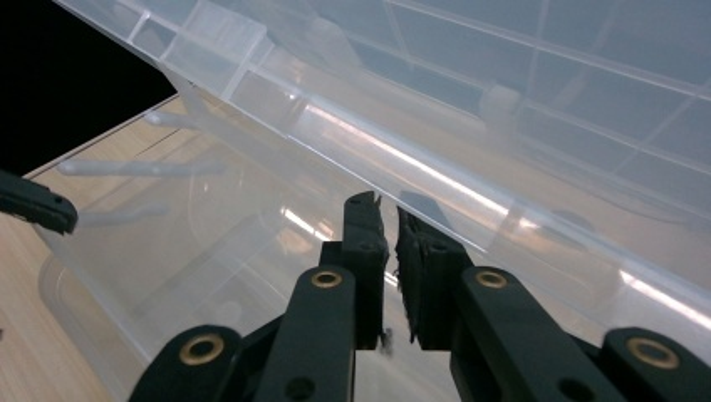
What depth does the camera see the spot at pixel 101,138 at (millimeters)? Roughly is fine. Format: JSON Answer: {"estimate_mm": 492}
quick q: the spot at pixel 223,248 under 470mm from the cam? Format: JSON Answer: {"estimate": true}
What distance separates the spot at pixel 155,170 from the camera (millimeters)? Roughly is fine. Format: JSON Answer: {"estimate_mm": 450}
Looking at this photo, is the spot at pixel 146,317 farther from the camera than the spot at pixel 151,220? Format: JSON Answer: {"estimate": false}
Give the depth of the spot at pixel 36,263 relative to the camera. Answer in millimeters. Roughly is fine. Format: JSON Answer: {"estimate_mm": 365}
How far away from the viewer does the spot at pixel 200,146 sit (millimeters)? Roughly is fine. Format: JSON Answer: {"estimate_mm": 478}
How far are the spot at pixel 36,263 and the spot at pixel 151,220 from each other (millimeters)? Roughly is fine. Format: JSON Answer: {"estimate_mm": 112}
